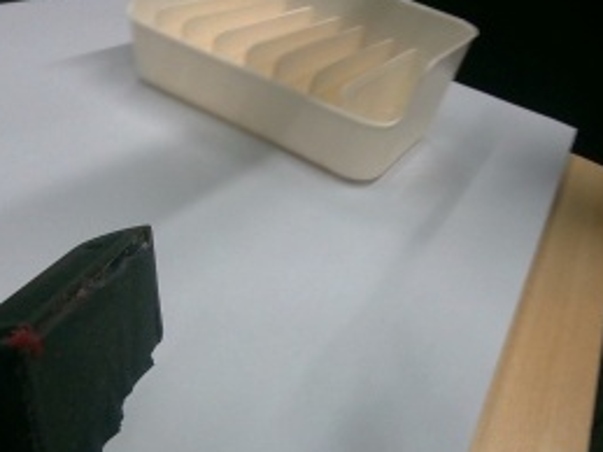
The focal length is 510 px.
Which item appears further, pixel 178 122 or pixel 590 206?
pixel 590 206

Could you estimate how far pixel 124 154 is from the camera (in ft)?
1.07

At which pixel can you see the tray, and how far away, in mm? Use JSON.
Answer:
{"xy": [310, 66], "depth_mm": 353}

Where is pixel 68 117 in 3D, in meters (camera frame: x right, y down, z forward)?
(-0.154, -0.072, 0.349)

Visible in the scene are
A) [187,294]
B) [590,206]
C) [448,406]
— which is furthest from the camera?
[590,206]

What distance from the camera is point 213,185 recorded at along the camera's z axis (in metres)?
0.32

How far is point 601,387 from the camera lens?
0.929 ft

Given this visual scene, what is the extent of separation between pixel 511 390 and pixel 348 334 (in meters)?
0.09

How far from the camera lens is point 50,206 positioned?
277 millimetres

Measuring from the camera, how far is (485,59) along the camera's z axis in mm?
742

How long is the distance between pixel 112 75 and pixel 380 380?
0.32m

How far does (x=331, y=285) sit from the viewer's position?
26.7 centimetres

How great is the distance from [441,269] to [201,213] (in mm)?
143

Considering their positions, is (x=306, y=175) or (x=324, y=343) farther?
(x=306, y=175)

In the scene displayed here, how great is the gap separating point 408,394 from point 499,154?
0.890ft

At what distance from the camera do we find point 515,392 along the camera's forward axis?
248mm

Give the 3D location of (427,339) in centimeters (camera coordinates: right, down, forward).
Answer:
(6.3, 5.6, 24.8)

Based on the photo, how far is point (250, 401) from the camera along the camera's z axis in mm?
207
